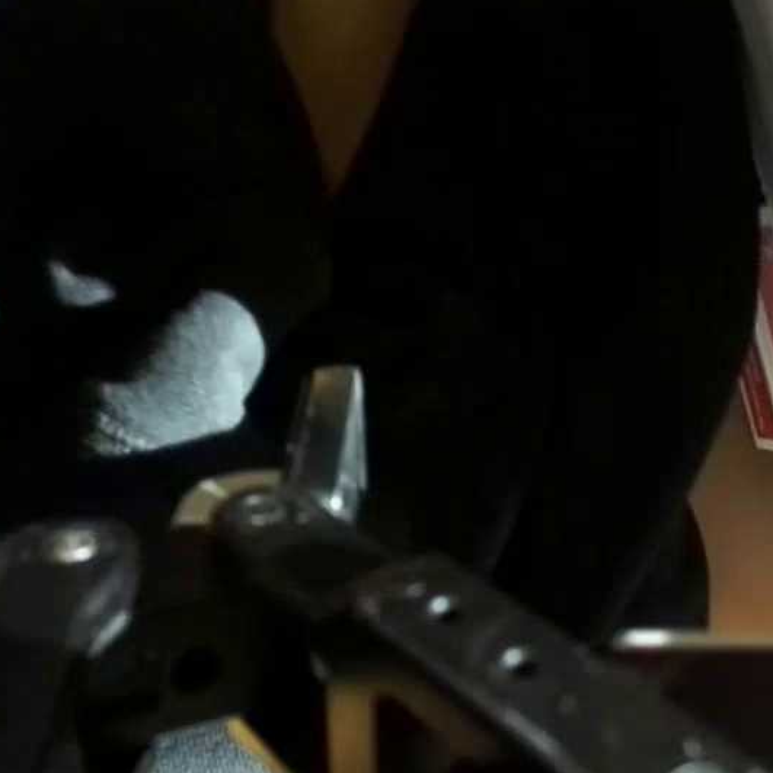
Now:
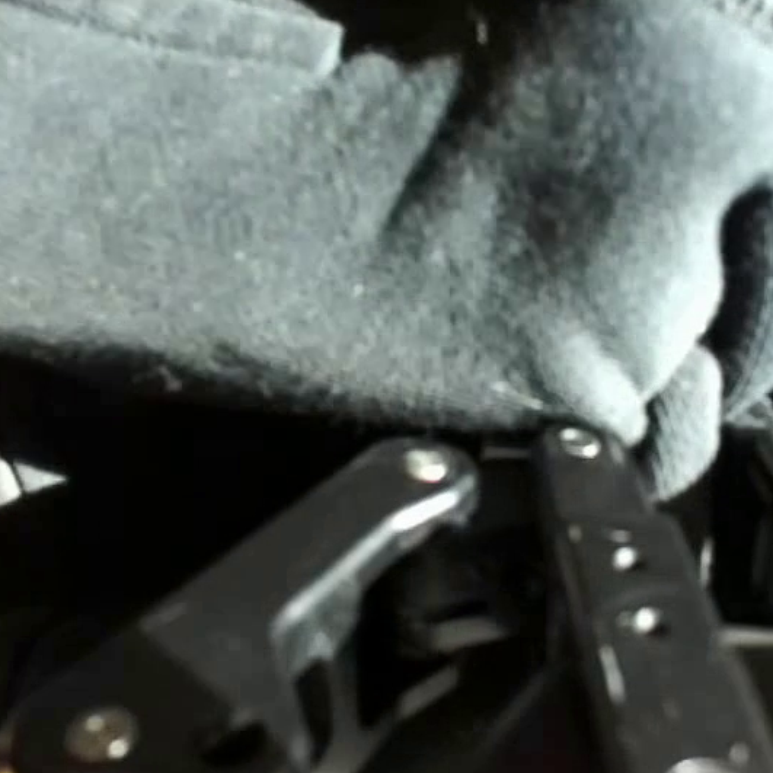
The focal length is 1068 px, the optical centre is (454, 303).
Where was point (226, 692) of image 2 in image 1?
on the gripper
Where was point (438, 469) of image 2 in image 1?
moved
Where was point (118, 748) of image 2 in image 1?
on the gripper
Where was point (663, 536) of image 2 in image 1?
on the gripper
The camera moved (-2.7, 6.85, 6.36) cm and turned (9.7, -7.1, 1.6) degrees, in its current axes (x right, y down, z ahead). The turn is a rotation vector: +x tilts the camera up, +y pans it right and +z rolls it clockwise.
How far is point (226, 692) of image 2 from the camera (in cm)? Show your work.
In image 1: it moves with the camera, so can't triangulate
Depth by eye ≈ 8.8 cm
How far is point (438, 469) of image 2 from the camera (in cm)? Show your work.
In image 1: it moved, so can't triangulate
Depth by eye ≈ 12.2 cm
